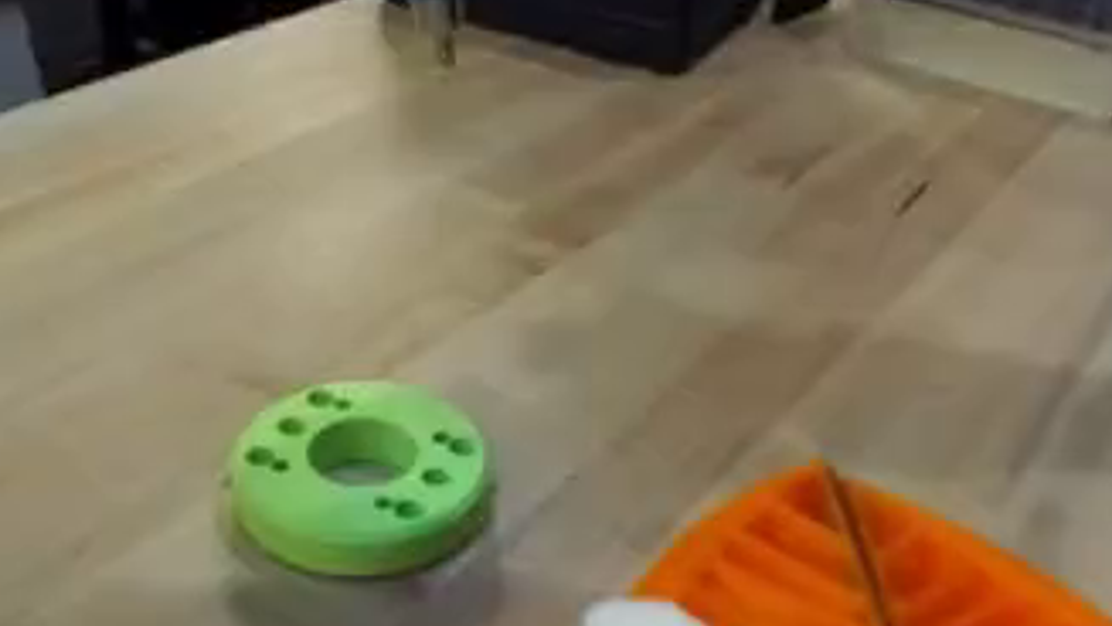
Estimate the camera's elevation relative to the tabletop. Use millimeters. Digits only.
285
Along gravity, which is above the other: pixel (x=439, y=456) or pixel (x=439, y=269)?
pixel (x=439, y=456)
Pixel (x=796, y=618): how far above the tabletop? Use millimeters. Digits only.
206
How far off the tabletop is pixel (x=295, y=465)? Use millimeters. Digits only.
21
